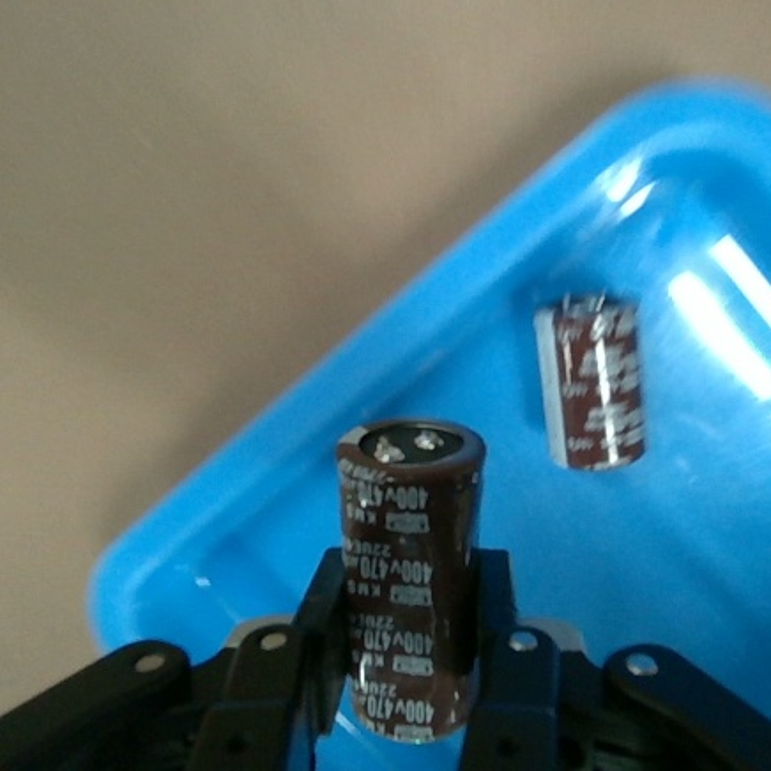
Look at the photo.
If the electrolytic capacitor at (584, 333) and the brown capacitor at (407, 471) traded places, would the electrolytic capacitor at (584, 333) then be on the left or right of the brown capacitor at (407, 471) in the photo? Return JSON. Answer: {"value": "left"}
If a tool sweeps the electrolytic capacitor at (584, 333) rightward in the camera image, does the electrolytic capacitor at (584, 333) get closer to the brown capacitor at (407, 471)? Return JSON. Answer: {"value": "no"}
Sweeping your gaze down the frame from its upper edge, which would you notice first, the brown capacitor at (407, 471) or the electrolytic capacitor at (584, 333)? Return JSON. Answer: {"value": "the electrolytic capacitor"}
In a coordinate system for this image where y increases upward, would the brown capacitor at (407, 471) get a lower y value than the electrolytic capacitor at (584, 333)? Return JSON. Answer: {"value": "yes"}
